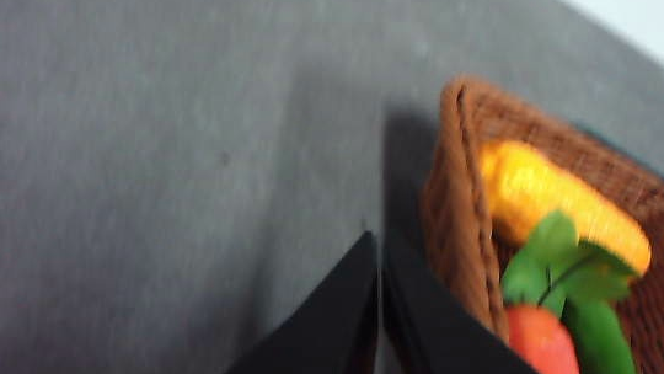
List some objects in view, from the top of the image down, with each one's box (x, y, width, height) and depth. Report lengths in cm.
1. yellow corn: [480, 141, 170, 135], 27.8 cm
2. green leaf: [525, 210, 53, 56], 24.2 cm
3. green leaf: [578, 240, 60, 37], 24.7 cm
4. green leaf: [502, 247, 46, 57], 23.9 cm
5. green leaf: [559, 267, 71, 37], 24.5 cm

